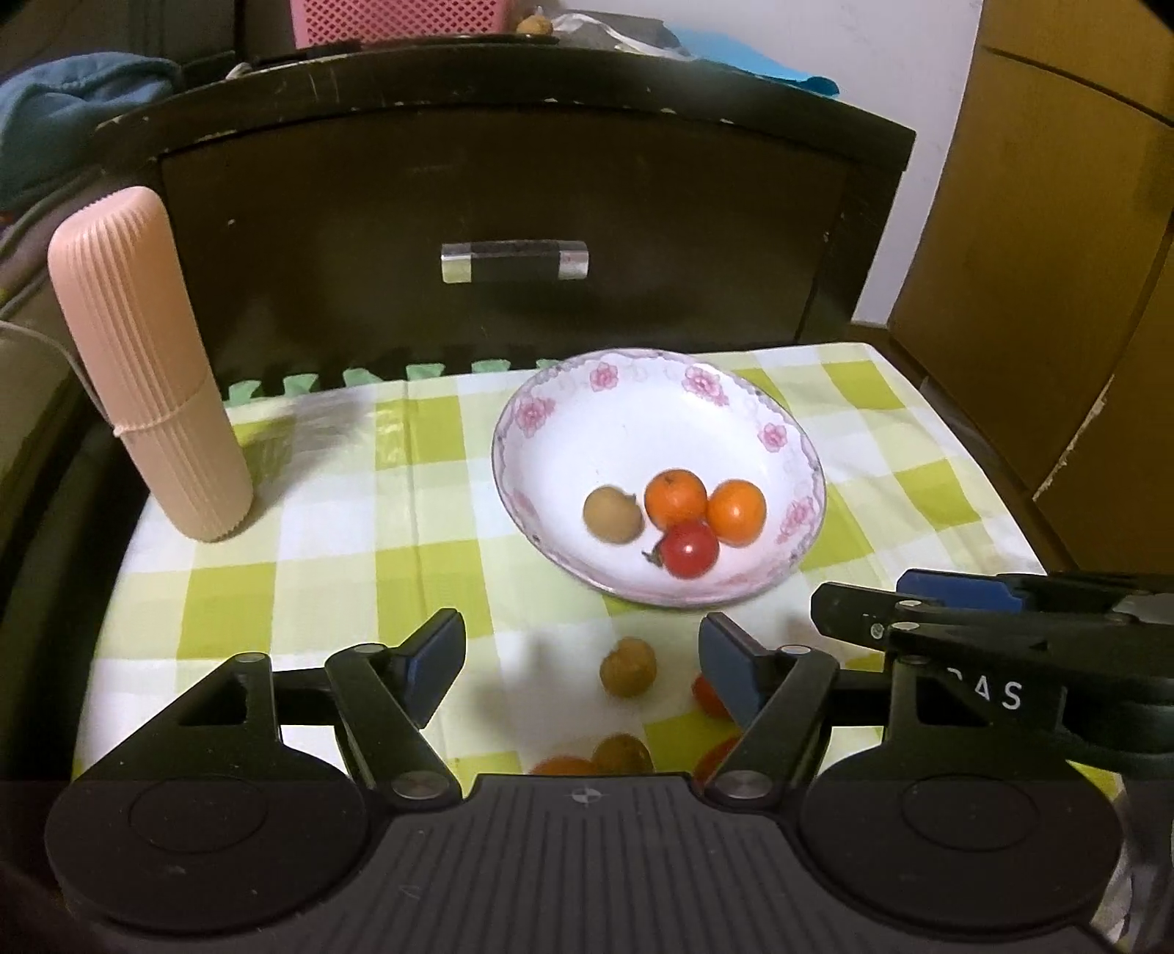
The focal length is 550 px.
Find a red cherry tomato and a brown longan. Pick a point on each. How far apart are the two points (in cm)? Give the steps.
Red cherry tomato: pixel (688, 549), depth ≈ 25.8 cm
Brown longan: pixel (613, 514), depth ≈ 26.6 cm
Offset across the image ≈ 3.9 cm
Depth offset = 26.6 - 25.8 = 0.8 cm
Distance = √(offset across the image² + depth offset²) = √(3.9² + 0.8²) = 4.0 cm
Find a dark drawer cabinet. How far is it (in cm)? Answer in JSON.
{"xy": [513, 219], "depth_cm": 30.2}
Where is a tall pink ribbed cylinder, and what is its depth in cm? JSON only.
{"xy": [150, 366], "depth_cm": 17.0}
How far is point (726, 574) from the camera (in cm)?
26.7
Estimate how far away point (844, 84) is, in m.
0.563
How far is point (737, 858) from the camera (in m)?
0.047
